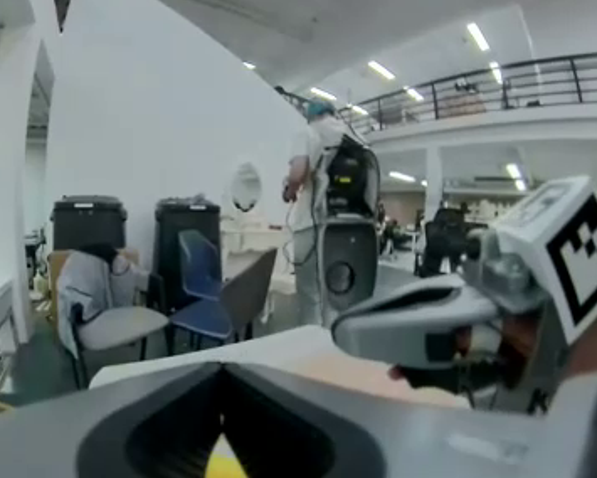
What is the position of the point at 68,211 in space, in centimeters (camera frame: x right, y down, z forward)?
(-155.6, -20.1, 125.9)

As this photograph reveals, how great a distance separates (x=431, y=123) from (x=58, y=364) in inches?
236.52

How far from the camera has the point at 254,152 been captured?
3.18 meters

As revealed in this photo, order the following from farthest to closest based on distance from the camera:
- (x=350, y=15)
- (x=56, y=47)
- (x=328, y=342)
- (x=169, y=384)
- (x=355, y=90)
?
(x=355, y=90) > (x=350, y=15) > (x=56, y=47) > (x=328, y=342) > (x=169, y=384)

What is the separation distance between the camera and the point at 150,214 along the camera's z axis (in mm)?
2282

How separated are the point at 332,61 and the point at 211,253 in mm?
6978

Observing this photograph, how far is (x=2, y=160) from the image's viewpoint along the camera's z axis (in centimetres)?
81.9

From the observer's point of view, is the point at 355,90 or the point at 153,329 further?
the point at 355,90

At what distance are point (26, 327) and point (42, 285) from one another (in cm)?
94.9

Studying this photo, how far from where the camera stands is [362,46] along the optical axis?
18.863 ft

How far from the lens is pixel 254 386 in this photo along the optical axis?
0.281 feet

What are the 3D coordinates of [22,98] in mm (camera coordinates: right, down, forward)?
(-1677, -958, 858)

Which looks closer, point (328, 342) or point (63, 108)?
point (328, 342)

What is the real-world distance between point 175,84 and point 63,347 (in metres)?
2.81

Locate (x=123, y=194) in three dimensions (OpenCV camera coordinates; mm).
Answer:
(-1688, -458, 2064)

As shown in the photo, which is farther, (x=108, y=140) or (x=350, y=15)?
(x=350, y=15)

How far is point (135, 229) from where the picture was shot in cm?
217.5

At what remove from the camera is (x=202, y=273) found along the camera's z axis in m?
1.67

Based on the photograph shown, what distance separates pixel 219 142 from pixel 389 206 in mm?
7972

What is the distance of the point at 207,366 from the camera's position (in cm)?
9.3

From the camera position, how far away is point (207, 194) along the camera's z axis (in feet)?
9.04

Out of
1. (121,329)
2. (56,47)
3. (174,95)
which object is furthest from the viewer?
(174,95)

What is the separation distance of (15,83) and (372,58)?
24.196 feet
